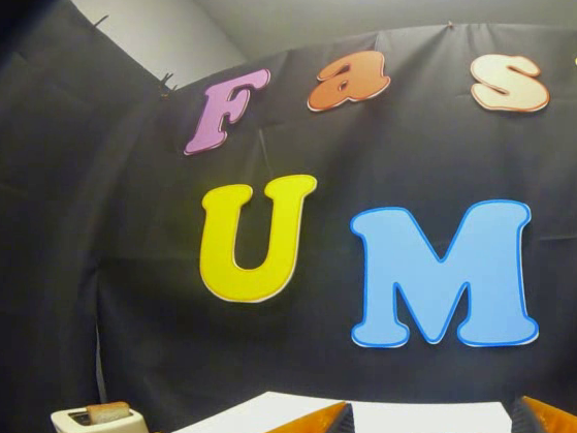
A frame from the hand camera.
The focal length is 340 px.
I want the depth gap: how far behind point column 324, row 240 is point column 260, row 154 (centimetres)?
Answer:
18.3 centimeters
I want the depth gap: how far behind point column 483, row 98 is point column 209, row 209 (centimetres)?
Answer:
21.0 centimeters
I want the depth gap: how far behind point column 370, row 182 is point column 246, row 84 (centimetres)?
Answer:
36.2 centimeters
